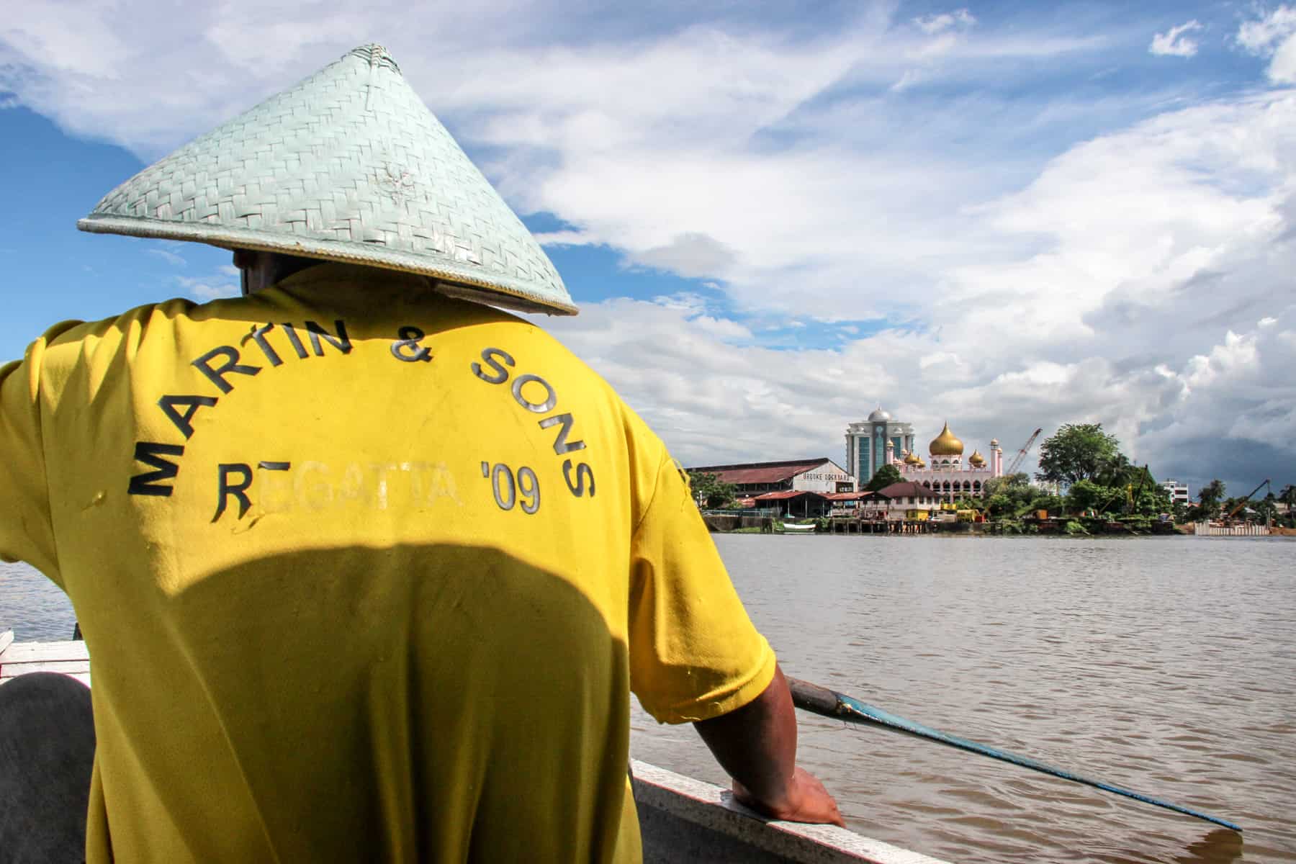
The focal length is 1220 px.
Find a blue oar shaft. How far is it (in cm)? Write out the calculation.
Position in the image: (901, 724)
Edge pixels: (788, 685), (1239, 829)
Apparent size = √((1239 - 788)² + (829 - 685)²) = 473 px
True size ≈ 75.0 cm
Depth = focal length × true size / apparent size = 1220 × 75.0 / 473 = 193.4 cm
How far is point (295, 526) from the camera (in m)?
1.78
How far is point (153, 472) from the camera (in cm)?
177.7
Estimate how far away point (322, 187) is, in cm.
180.1
